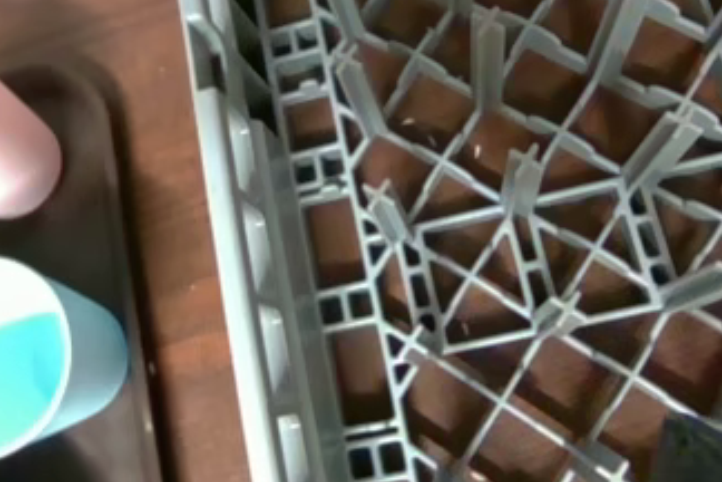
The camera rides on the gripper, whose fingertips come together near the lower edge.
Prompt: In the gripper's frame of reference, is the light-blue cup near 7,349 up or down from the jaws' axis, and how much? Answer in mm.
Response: 125mm down

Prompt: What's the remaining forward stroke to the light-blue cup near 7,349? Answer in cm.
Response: approx. 20.4cm

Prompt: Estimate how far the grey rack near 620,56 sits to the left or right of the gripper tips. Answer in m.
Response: 0.120m to the right

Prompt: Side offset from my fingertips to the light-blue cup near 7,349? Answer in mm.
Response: 150mm to the left

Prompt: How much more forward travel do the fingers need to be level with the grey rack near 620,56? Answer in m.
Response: approx. 0.230m

